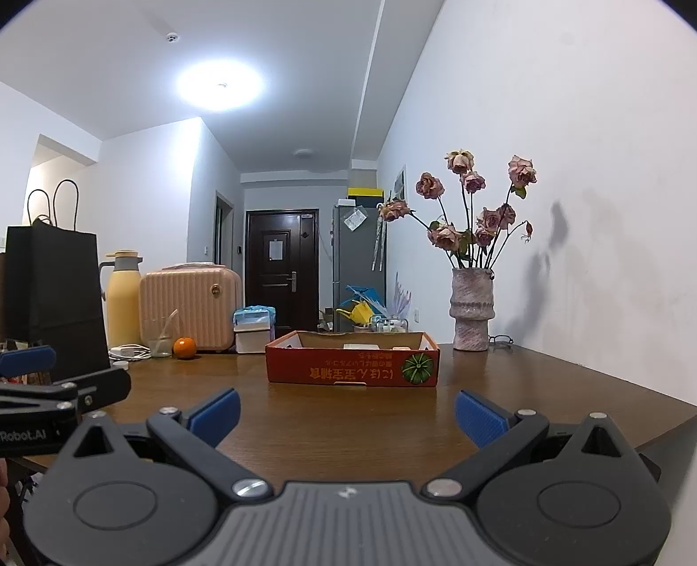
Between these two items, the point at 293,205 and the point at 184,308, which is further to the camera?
the point at 293,205

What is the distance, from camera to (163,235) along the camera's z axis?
2.827 metres

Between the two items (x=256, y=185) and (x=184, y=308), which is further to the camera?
(x=256, y=185)

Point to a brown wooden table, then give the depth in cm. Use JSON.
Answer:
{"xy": [348, 428], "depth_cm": 39.3}

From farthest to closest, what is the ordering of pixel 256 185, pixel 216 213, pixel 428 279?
pixel 256 185 → pixel 216 213 → pixel 428 279

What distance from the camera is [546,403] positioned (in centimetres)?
43.3

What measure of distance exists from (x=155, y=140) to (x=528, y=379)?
147.33 inches

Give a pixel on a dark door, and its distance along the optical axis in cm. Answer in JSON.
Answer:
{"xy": [281, 268], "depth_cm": 505.9}

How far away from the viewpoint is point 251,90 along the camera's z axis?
255.3 cm

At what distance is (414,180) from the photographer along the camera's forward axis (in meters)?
2.263

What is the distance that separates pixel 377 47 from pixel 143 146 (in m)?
2.580

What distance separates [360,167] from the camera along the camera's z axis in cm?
413.7

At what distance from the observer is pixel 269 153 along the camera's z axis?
4.111 metres

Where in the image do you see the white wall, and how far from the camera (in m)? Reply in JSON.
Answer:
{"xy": [592, 171], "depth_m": 0.590}

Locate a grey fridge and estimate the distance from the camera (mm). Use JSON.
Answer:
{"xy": [359, 264], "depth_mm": 3460}

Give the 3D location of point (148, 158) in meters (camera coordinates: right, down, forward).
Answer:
(-2.081, -1.356, 2.836)

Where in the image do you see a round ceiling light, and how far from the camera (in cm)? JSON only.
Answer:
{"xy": [219, 84], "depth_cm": 236.9}

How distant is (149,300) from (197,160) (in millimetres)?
2725

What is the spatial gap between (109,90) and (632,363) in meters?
3.660

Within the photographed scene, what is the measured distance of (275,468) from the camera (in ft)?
0.951

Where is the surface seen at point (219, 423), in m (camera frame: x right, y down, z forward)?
(-0.047, 0.049, 0.104)

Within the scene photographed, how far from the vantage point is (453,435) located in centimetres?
36.0
